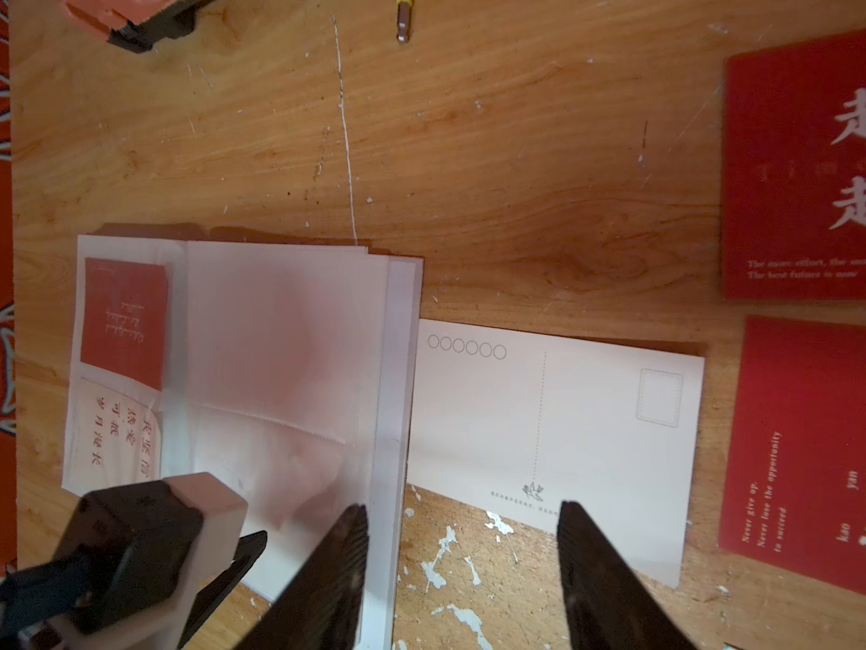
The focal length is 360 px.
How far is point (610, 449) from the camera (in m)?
0.17
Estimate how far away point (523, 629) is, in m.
0.19
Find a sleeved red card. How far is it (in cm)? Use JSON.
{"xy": [127, 287], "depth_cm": 31.5}
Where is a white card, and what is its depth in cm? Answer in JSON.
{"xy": [546, 421], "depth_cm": 18.3}
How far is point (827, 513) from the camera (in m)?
0.14
